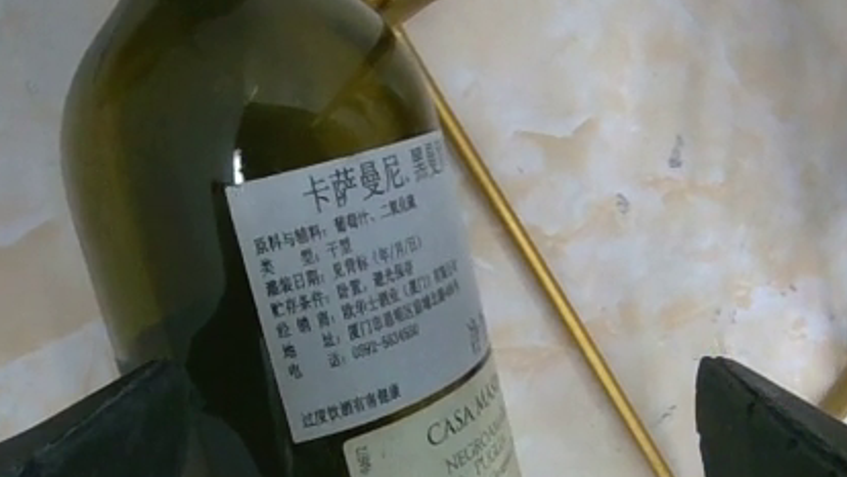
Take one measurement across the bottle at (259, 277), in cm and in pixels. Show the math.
Physical span ~ 6.8 cm
Opposite edges: (105, 313), (460, 231)
Apparent span = sqrt((460 - 105)**2 + (313 - 231)**2) = 364 px
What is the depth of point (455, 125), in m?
0.236
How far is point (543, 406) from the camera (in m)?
0.259
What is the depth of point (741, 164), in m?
0.286
